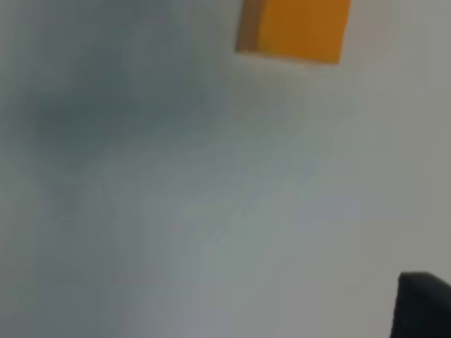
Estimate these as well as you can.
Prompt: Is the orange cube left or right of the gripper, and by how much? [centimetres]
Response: 5.6 centimetres right

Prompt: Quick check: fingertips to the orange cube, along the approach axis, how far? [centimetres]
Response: 18.7 centimetres

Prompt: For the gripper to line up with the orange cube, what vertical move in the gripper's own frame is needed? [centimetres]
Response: 1.9 centimetres up

